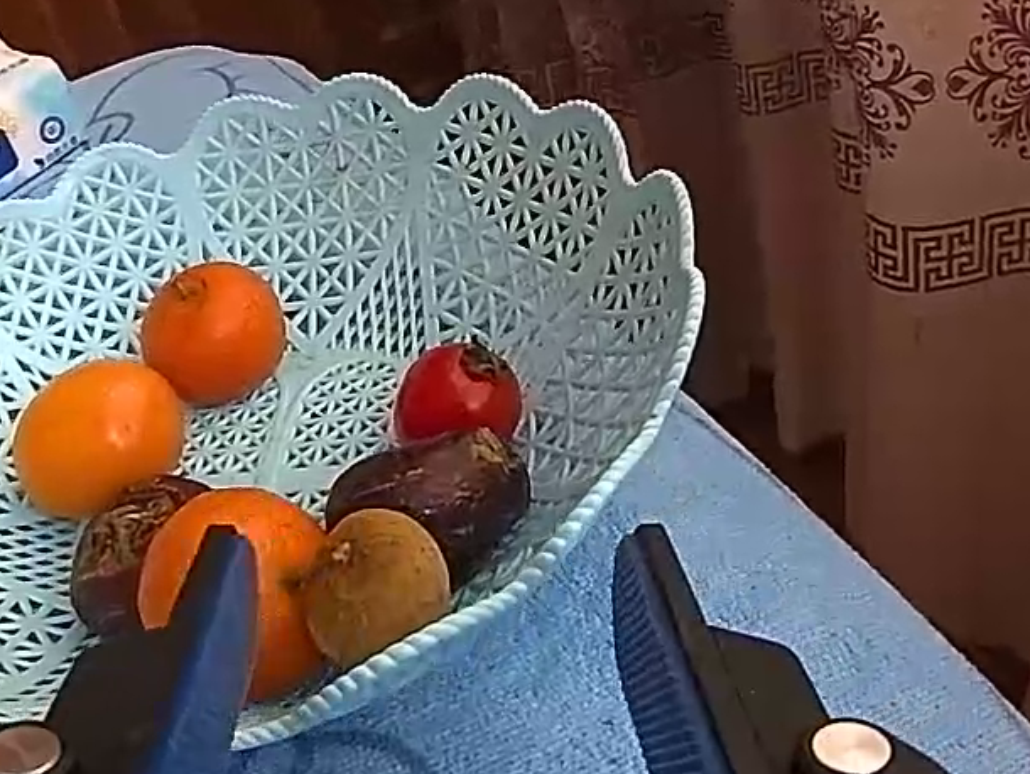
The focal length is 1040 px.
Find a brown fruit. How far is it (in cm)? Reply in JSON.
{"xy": [375, 578], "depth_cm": 16.6}
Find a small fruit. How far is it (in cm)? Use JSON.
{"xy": [103, 426], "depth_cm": 23.3}
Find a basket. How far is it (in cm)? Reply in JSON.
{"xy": [404, 228], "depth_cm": 29.3}
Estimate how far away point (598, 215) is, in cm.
24.3
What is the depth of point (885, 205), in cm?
60.8
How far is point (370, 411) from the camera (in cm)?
26.0
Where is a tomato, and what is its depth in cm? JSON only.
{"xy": [460, 387], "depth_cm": 22.4}
